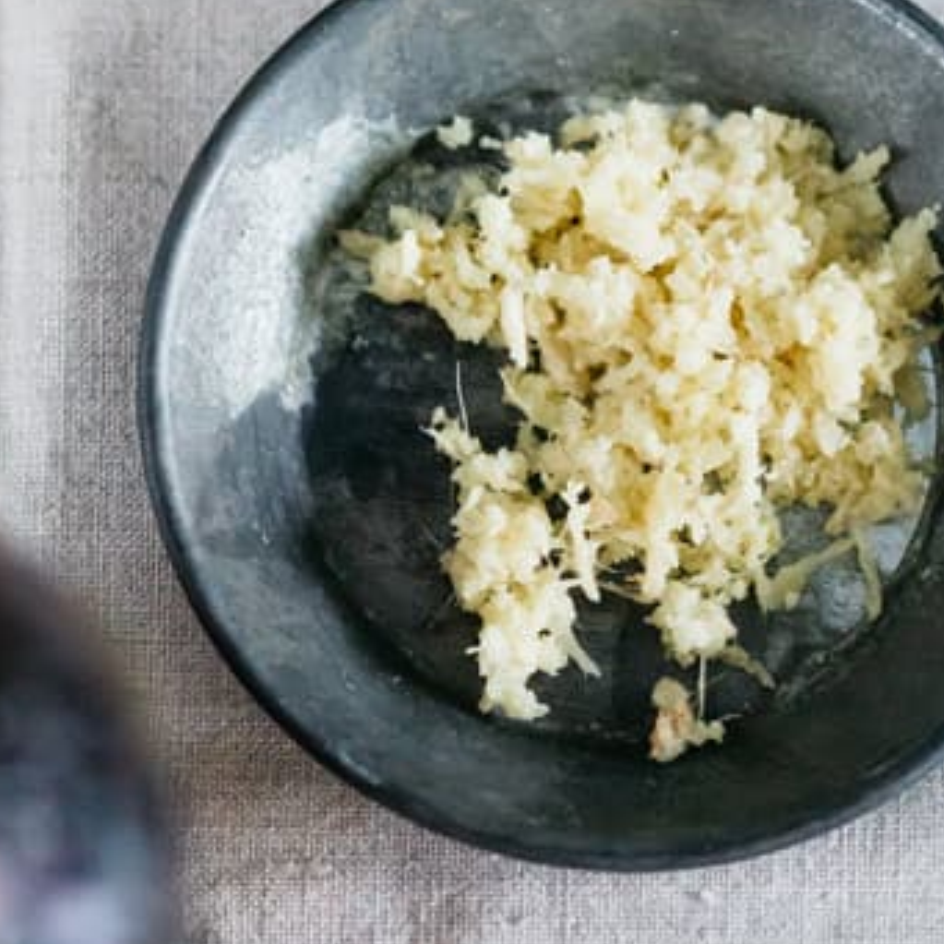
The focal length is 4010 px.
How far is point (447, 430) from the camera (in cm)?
45.9
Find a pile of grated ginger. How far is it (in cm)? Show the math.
Position in the image: (671, 377)
Opposite edges: (538, 715), (743, 112)
Apparent span = √((743 − 538)² + (715 − 112)²) = 637 px
True span ≈ 7.2 cm
Depth = focal length × true span ÷ apparent span = 4010 × 7.2 ÷ 637 = 45.3 cm
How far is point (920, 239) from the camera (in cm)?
45.5
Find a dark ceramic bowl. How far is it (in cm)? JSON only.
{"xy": [366, 377], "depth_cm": 46.4}
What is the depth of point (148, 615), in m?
0.46
